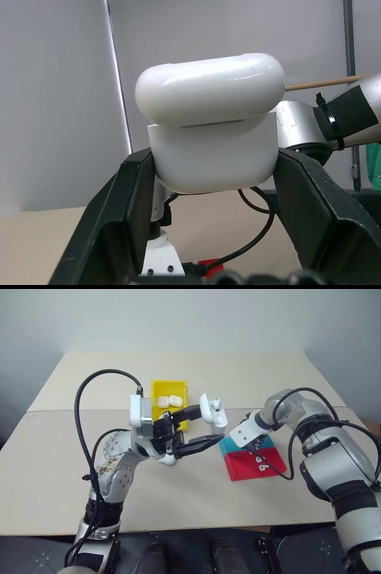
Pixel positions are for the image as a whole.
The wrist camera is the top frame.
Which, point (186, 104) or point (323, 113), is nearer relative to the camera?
point (186, 104)

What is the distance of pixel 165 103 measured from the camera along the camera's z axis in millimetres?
74

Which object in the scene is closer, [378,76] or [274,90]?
[274,90]

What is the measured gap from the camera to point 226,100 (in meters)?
0.073

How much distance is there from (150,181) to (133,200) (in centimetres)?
2.9

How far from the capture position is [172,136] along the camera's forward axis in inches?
3.43

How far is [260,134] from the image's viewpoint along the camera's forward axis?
0.281ft

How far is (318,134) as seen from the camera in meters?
0.263

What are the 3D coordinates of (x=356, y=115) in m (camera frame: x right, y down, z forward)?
(0.176, -0.030, 0.246)

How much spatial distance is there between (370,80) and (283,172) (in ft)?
0.772

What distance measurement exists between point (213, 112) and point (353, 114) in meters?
0.241

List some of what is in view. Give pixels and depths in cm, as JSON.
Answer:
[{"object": "case", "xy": [211, 127], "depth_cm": 8.4}]

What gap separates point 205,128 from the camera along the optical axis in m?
0.085

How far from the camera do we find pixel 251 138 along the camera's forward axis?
86 mm

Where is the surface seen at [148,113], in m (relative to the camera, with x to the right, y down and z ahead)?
(-0.014, -0.010, 0.079)

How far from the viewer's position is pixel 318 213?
6.3 cm

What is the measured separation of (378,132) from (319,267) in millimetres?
243
